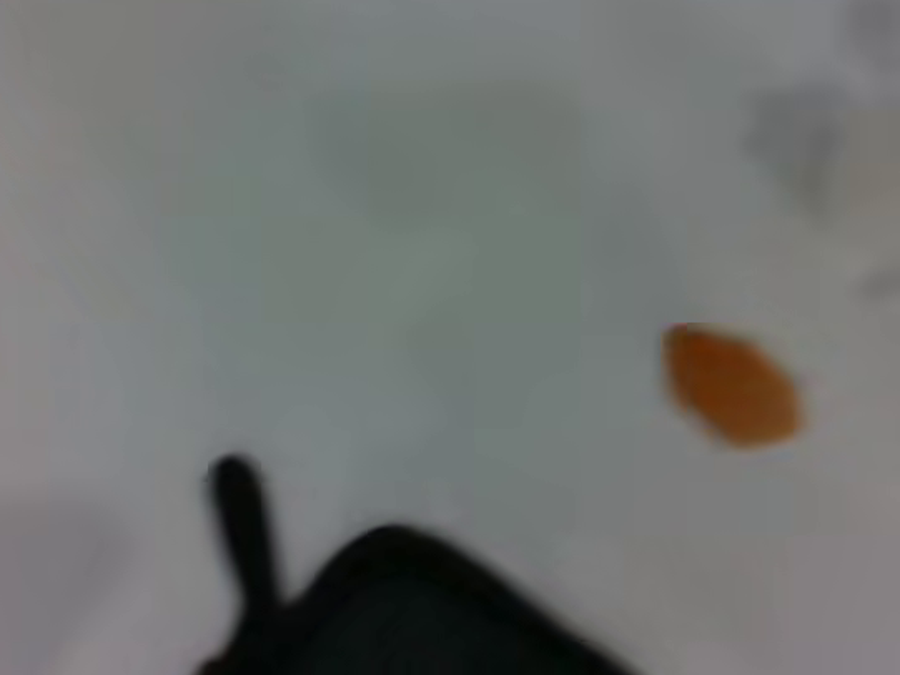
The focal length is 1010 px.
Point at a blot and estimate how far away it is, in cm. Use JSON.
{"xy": [732, 383], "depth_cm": 37.3}
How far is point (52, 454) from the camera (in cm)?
30.2
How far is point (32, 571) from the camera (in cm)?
28.5
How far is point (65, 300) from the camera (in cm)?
32.4
